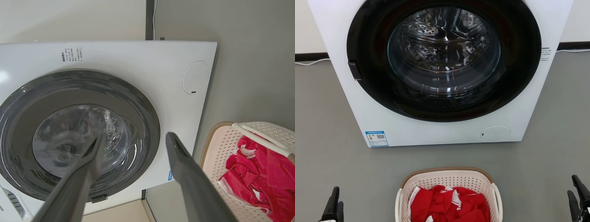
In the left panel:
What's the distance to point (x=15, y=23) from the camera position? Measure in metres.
0.562 metres
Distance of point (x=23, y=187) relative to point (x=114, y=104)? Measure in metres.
0.375 metres
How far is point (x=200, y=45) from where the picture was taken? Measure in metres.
0.474 metres
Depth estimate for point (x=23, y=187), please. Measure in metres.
0.403 metres
